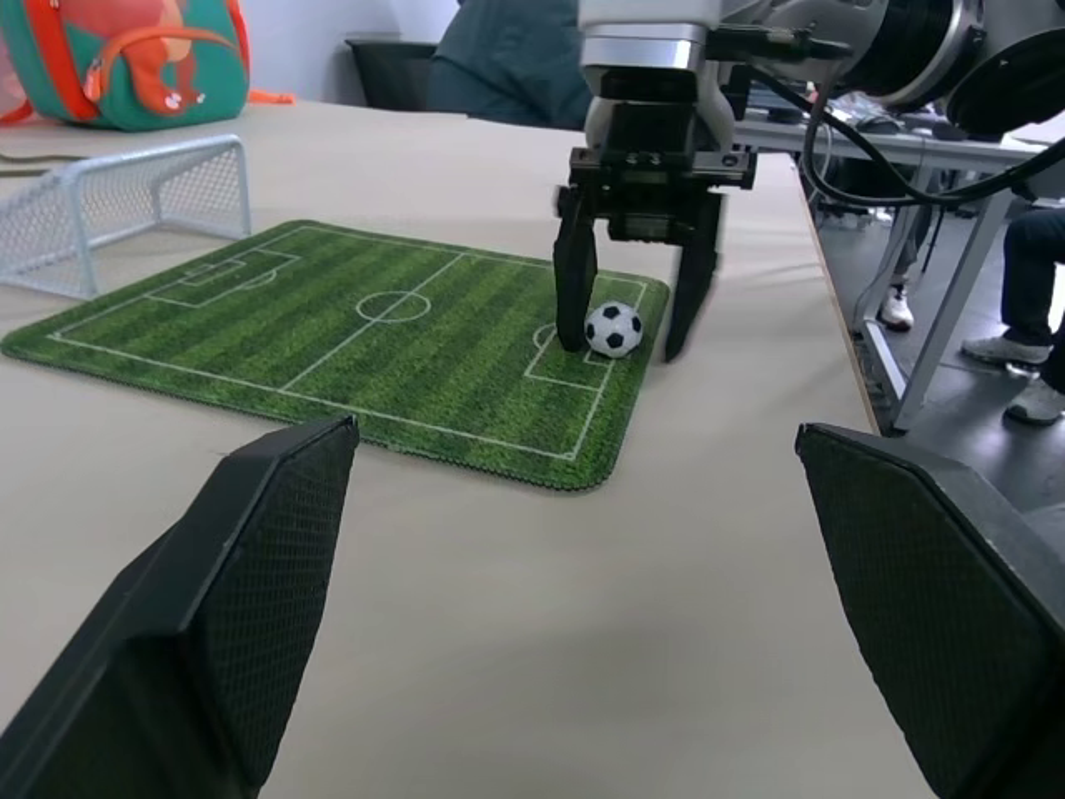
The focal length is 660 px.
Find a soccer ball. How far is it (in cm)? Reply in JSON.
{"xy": [613, 330], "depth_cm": 26.6}
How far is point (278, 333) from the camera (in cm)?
27.1
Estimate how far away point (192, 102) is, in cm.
66.3
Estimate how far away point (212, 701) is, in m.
0.06
